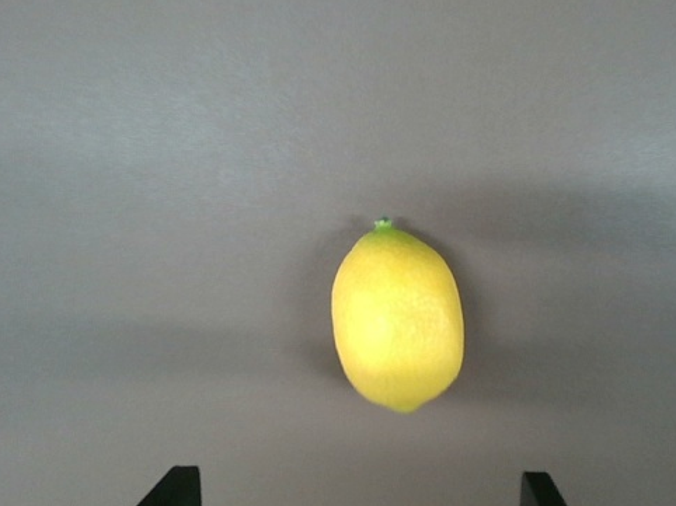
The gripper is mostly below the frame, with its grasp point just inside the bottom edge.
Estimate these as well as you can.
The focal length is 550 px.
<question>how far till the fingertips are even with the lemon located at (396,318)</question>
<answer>0.082 meters</answer>
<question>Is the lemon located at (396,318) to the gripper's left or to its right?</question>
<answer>right</answer>
